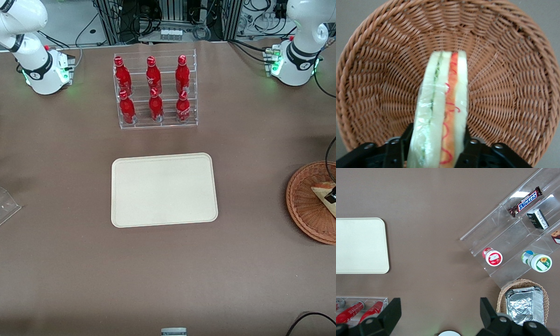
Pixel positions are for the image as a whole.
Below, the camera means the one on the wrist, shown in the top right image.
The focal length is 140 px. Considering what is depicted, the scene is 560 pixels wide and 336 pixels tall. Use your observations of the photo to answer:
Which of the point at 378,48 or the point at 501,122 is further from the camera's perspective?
the point at 501,122

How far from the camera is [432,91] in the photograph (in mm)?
149

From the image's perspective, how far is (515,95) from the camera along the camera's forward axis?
216 mm

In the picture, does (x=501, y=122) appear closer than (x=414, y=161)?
No

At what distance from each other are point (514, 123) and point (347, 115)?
245 millimetres

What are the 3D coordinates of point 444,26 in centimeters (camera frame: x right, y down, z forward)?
(-0.7, -8.5, 19.6)

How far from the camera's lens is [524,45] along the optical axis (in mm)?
175

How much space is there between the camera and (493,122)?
223mm

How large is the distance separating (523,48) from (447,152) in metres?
0.16

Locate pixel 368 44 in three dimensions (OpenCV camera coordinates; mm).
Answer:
(-100, -52, 169)

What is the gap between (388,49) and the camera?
19.2cm

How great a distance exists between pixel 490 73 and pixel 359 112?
0.20 m

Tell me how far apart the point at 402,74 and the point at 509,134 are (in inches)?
7.77

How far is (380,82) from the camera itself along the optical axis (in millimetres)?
211

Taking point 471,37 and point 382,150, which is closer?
point 382,150

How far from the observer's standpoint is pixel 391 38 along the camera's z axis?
7.26 inches

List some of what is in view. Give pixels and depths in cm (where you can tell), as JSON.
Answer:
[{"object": "weave", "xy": [504, 77], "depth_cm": 21.2}, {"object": "clear-wrapped sandwich", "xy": [443, 115]}]

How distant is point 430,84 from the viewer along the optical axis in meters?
0.15
